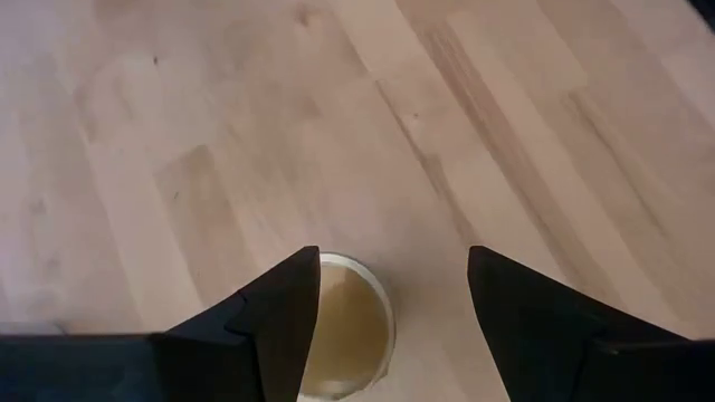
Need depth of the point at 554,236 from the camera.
The camera is 24.2 cm from the point at 554,236.
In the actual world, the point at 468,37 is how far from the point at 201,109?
I'd say 21.9 cm.
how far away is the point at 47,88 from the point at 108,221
~14.0 cm
